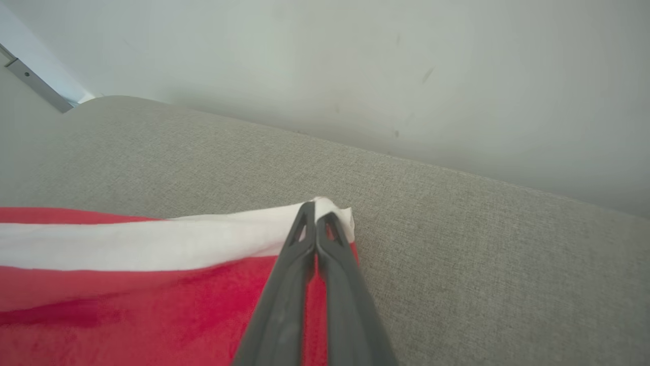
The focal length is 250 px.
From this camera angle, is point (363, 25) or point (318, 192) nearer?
point (318, 192)

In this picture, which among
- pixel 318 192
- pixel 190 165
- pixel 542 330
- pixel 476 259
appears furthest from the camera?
pixel 190 165

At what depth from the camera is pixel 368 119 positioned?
1.144 feet

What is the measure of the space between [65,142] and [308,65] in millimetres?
355

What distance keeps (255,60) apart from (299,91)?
7.6 cm

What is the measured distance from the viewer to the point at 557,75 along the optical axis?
0.214 m

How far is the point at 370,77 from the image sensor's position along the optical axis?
301mm

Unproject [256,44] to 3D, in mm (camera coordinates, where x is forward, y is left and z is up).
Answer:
(338, 95, 216)

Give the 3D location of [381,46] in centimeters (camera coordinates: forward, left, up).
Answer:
(26.7, -6.1, 16.9)

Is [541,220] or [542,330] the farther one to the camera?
[541,220]

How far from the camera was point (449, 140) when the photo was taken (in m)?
0.316

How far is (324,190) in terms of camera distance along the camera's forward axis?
7.53 inches

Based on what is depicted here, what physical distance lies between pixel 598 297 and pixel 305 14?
1.130 ft

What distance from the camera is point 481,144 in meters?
0.300

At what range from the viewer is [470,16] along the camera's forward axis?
212 millimetres

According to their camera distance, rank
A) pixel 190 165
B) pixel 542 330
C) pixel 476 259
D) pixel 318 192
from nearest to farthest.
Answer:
1. pixel 542 330
2. pixel 476 259
3. pixel 318 192
4. pixel 190 165

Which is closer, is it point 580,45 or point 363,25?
point 580,45

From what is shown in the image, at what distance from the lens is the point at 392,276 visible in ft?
0.466

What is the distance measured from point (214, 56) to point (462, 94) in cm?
36.5

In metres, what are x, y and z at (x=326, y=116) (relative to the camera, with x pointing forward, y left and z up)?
(0.380, -0.001, 0.131)

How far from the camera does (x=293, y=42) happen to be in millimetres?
312

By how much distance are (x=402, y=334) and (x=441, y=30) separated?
262 millimetres

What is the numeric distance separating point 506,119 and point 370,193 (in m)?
0.199
